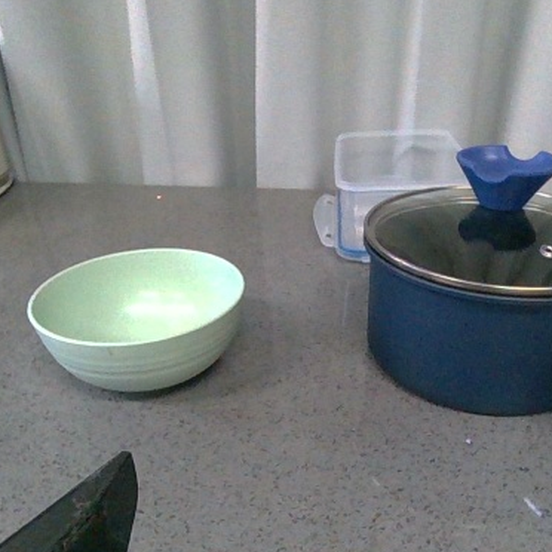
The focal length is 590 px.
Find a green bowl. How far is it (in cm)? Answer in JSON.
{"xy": [137, 321], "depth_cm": 42.6}
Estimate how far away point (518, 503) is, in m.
0.293
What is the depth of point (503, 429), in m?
0.341
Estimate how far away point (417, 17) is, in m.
0.623
